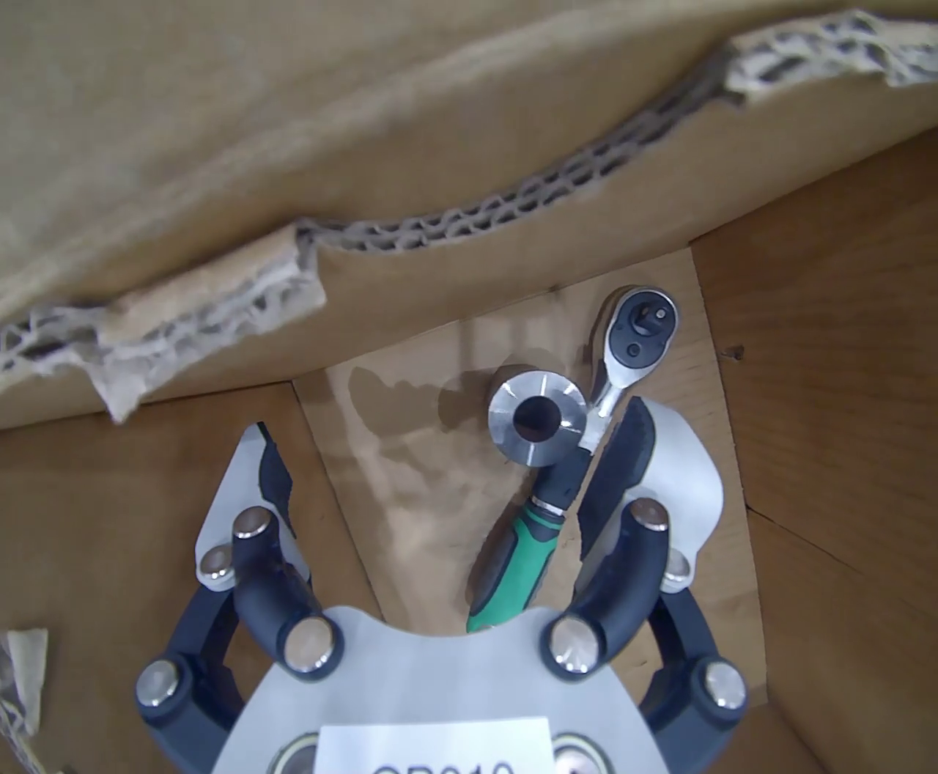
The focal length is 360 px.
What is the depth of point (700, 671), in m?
0.07
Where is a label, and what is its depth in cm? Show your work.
Location: (516, 745)
Opposite edges: (317, 745), (552, 745)
Size in the image = 552 - 317 = 235 px
True size: about 3.5 cm
Depth = focal length * true size / size in the image = 360 * 3.5 / 235 = 5.4 cm
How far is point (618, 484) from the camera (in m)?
0.09
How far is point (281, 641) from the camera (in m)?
0.06
